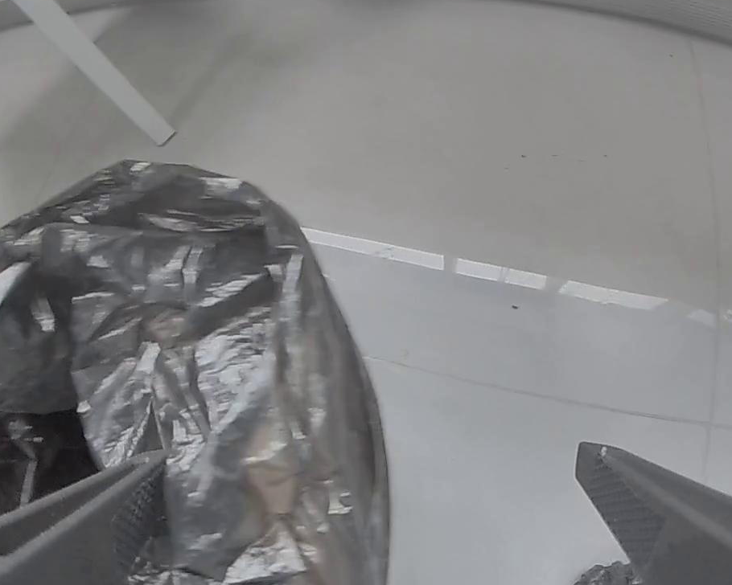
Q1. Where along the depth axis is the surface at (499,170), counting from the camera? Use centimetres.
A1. Maybe 35.9 cm.

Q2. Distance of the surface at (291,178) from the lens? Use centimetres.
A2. The surface at (291,178) sits about 39.6 cm away.

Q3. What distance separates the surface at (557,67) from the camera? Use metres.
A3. Approximately 0.378 m.

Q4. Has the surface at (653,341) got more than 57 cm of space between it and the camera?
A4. no

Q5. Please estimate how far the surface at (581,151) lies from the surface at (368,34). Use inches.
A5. That's roughly 11.0 in.

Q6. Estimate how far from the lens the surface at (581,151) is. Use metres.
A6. Roughly 0.349 m from the viewpoint.

